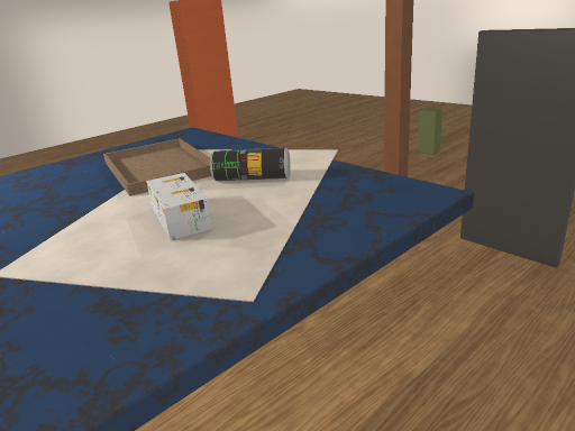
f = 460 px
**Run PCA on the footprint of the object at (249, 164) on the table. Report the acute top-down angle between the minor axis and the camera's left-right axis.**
82°

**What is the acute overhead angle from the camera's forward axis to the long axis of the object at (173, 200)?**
24°

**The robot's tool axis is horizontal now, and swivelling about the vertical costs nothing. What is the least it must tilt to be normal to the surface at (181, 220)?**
0°

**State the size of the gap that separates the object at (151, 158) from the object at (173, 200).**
8.1 centimeters

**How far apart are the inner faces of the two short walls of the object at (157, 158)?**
23.2 centimeters

